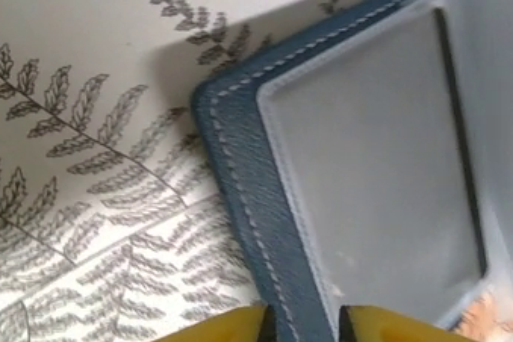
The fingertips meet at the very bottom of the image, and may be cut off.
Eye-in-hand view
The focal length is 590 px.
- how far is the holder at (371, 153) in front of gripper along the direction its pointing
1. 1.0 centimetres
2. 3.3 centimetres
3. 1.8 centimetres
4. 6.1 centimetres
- 4
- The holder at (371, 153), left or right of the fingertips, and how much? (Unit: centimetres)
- right by 1.7 centimetres
